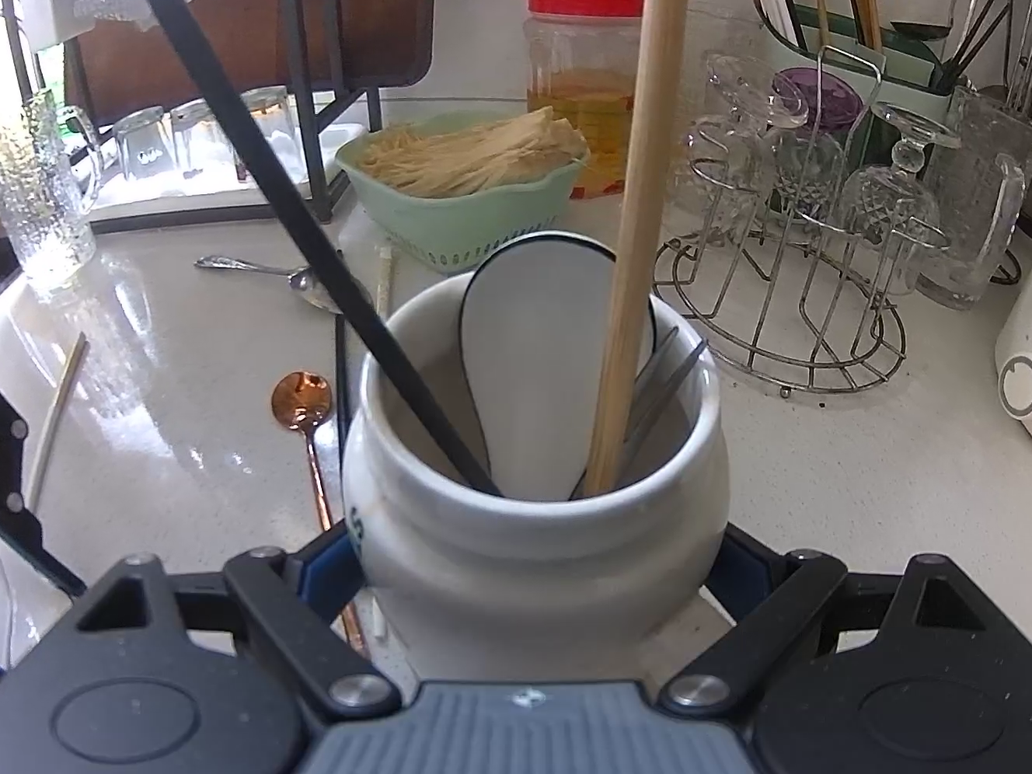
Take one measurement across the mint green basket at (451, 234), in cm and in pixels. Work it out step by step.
Real size ≈ 12.2 cm
Edge pixels: (357, 195), (551, 223)
Size in pixels = √((551 - 357)² + (223 - 195)²) = 196 px
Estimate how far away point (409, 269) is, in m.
0.349
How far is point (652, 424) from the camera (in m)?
0.106
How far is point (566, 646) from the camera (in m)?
0.086
